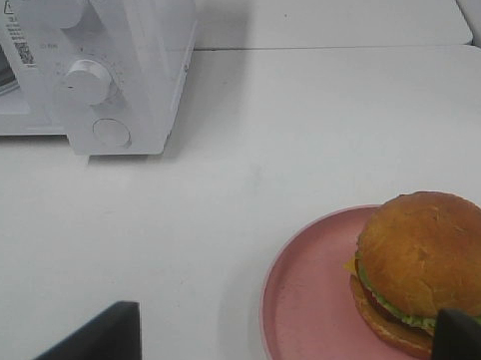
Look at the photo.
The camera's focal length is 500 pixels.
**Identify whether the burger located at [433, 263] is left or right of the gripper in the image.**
Right, as far as I can tell.

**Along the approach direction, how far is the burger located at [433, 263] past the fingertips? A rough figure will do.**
About 185 mm, forward only.

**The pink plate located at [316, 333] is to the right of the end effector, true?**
Yes

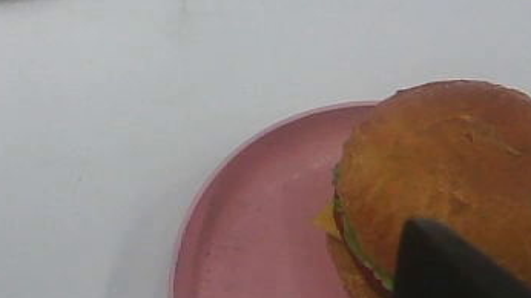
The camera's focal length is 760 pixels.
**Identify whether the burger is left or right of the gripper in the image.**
Right, as far as I can tell.

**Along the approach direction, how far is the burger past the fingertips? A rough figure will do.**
About 151 mm, forward only.

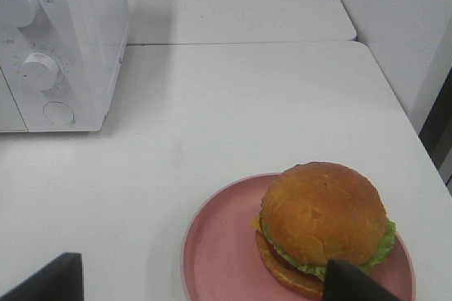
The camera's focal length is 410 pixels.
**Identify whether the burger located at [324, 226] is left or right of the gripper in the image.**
Right, as far as I can tell.

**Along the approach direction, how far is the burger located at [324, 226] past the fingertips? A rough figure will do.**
About 183 mm, forward only.

